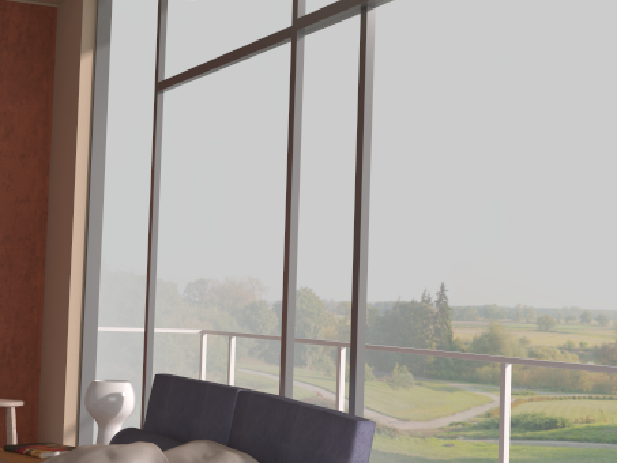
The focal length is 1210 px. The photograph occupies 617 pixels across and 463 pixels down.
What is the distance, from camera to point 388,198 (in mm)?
23970

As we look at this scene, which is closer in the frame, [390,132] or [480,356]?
[480,356]

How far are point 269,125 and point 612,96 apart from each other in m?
6.73

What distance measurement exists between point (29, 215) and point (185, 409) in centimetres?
346

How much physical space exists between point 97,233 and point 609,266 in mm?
17236

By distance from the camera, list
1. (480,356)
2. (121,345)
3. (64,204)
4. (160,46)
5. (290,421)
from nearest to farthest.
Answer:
(290,421), (480,356), (160,46), (64,204), (121,345)

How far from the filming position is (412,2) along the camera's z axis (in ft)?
79.2

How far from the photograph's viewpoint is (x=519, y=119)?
2355 centimetres

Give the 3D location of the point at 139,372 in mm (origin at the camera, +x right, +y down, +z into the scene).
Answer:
(-3485, 2906, 24791)

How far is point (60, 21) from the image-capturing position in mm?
7736

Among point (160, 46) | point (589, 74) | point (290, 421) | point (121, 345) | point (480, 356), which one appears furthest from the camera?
point (121, 345)

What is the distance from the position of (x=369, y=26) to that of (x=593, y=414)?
19.6 meters

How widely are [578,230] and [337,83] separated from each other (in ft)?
18.2

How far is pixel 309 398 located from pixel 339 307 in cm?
191

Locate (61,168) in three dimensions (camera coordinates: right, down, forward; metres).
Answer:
(-1.54, -0.40, 7.50)

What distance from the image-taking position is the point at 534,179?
23.4 m

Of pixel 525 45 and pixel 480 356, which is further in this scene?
pixel 525 45

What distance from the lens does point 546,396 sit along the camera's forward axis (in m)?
23.1

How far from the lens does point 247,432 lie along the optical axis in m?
4.08

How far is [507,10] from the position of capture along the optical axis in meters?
23.7

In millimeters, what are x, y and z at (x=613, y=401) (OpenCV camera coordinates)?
(5691, 3168, 22856)

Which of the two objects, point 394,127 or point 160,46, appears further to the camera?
point 394,127

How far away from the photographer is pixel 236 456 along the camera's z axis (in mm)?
3700
